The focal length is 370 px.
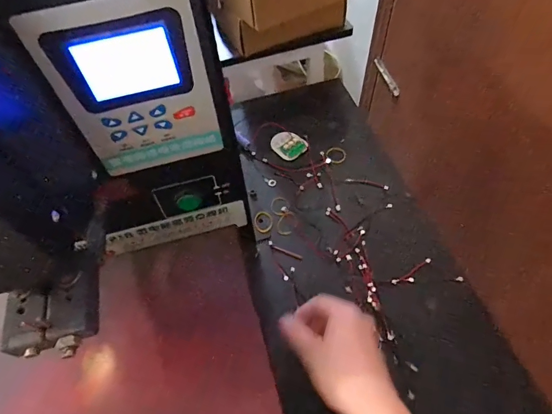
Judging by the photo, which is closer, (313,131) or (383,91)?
(313,131)

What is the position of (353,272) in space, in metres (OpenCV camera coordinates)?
(0.100, 0.084, 0.482)

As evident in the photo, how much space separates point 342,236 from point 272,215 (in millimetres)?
103

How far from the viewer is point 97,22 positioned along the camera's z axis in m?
0.233

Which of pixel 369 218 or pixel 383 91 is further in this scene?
pixel 383 91

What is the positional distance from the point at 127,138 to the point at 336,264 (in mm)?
305

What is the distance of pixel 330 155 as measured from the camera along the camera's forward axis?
1.939 ft

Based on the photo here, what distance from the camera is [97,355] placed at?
317mm

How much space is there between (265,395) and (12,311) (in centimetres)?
19.2

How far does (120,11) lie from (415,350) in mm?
427

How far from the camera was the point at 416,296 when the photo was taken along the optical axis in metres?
0.457

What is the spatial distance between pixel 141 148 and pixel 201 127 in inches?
2.23

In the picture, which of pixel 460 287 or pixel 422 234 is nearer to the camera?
pixel 460 287

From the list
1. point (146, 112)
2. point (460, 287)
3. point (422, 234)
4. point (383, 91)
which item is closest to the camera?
point (146, 112)

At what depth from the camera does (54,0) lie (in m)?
0.214

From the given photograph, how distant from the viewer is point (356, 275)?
479mm

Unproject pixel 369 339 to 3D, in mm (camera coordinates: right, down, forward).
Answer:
(83, 118, 334)

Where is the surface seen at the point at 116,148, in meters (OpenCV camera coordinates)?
(-0.137, -0.050, 0.314)

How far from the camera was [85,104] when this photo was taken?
273mm

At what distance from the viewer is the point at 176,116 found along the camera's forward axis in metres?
0.304

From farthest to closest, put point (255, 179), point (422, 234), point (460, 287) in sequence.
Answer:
1. point (255, 179)
2. point (422, 234)
3. point (460, 287)

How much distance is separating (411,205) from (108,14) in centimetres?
44.8

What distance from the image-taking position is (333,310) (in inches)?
14.14
